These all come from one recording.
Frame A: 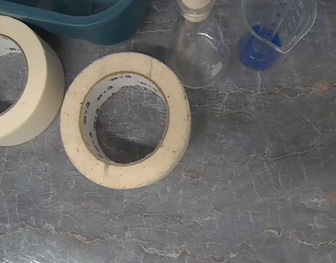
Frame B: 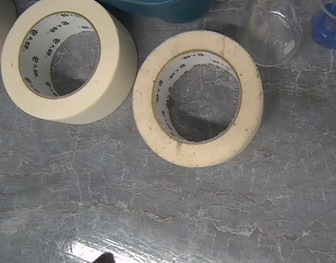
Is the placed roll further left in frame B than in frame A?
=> no
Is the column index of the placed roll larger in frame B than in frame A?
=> yes
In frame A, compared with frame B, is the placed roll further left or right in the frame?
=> left
